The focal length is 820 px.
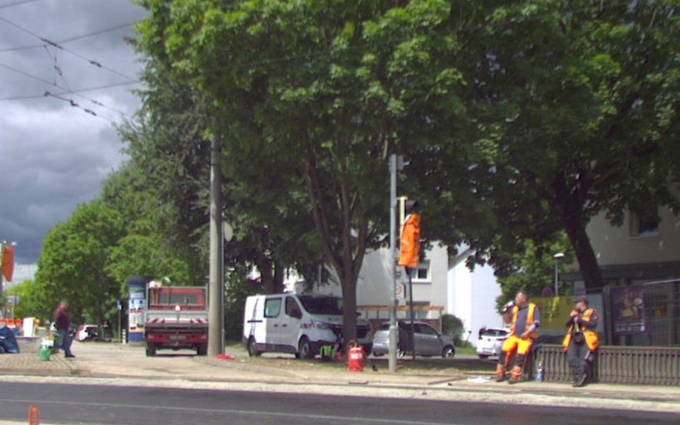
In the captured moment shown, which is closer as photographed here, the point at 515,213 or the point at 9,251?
the point at 9,251

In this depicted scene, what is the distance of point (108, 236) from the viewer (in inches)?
2504

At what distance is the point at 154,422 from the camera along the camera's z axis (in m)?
9.78

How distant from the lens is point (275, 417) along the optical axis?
10148 mm

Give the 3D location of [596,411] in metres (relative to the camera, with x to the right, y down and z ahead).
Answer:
(3.36, 2.55, 10.88)

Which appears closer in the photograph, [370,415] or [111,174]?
[370,415]

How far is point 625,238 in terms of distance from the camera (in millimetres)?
32993

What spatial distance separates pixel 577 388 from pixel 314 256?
1224 centimetres

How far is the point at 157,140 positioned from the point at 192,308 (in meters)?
16.9

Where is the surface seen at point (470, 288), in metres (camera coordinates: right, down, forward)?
(10.22, 5.83, 65.67)

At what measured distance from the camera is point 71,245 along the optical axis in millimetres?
61855

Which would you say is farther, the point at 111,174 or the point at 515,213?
the point at 111,174

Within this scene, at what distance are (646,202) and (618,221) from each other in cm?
150

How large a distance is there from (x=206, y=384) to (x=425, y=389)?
411cm

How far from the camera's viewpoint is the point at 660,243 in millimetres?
31705

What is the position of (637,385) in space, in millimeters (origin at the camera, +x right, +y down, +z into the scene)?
(4757, 2716, 13396)

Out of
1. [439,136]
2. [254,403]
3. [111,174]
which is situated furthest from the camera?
[111,174]

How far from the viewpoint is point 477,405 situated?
37.1ft

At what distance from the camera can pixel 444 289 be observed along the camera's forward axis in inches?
2150

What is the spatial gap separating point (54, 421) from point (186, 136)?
109 ft

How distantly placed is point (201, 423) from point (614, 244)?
2682cm

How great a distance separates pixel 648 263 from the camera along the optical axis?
32.0 m

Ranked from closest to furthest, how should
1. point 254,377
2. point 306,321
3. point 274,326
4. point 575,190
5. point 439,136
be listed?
1. point 254,377
2. point 439,136
3. point 306,321
4. point 274,326
5. point 575,190
